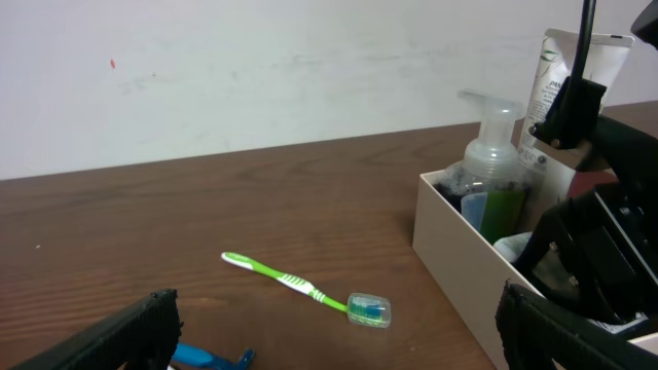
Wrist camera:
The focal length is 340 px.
Q1. If the camera were pointing due north, would the toothbrush at (x=366, y=308) be east or west of the white tube at (x=551, y=174)?
A1. west

Q2. In a NumPy image array indexed as img[row, col] with row 0 at the top, is the row index of the toothbrush at (x=366, y=308) smaller than that of the white tube at (x=551, y=174)?
A2. no

Q3. If I exchange the positions of the white tube at (x=551, y=174) and the toothbrush at (x=366, y=308), which way does the white tube at (x=551, y=174) travel in this photo, left or right?
A3. left

